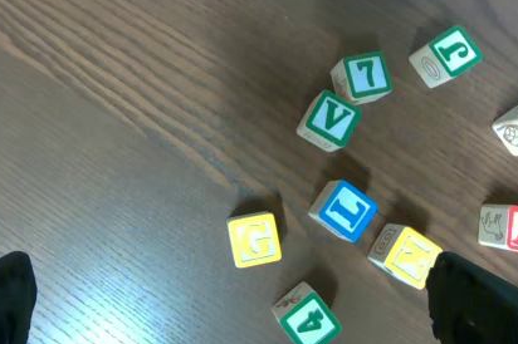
Question: Looking at the yellow-faced cube at pixel column 252, row 227, how wide is it? Use m. A rough figure will do.
Answer: 0.03 metres

Question: Find the distance between the yellow-faced cube at pixel column 252, row 227 and the camera. Use m. A rough figure will do.
Answer: 0.26 metres

